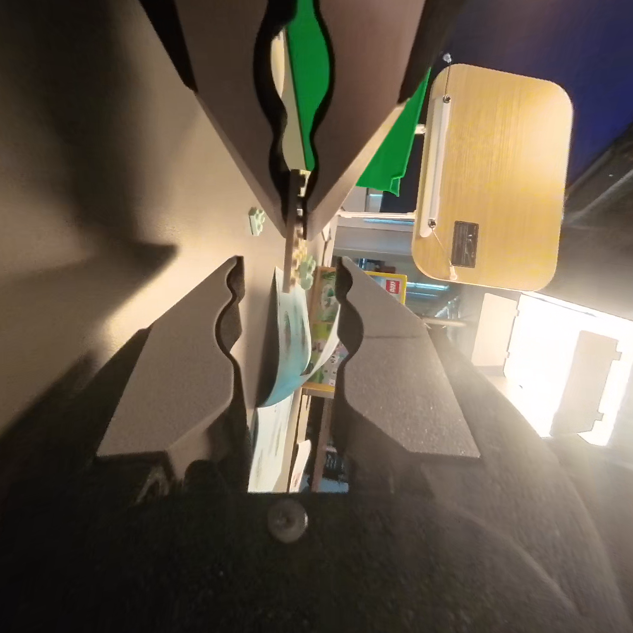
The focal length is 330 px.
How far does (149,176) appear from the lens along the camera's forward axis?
105 millimetres

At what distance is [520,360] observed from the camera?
74.4 cm

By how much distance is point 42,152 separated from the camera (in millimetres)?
68

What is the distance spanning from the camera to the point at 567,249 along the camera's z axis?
147.36 inches

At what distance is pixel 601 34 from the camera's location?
112.0 centimetres

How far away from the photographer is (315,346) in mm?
528

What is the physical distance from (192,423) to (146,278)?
6.7 cm

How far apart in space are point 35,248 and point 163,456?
56mm

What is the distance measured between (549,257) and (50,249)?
0.650 meters

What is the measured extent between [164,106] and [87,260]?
6.2 centimetres

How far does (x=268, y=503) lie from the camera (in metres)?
0.054

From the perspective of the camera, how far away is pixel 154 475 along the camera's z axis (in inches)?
2.39

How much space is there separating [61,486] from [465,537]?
6.6cm

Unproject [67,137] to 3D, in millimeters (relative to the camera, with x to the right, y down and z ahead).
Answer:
(-61, -44, 73)

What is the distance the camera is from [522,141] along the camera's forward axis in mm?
538

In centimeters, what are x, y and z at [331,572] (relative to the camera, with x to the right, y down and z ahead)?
(0.1, 3.4, 4.8)

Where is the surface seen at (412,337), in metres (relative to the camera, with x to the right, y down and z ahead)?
(0.025, 0.005, 0.094)

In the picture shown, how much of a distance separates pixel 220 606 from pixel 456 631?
2.9 centimetres
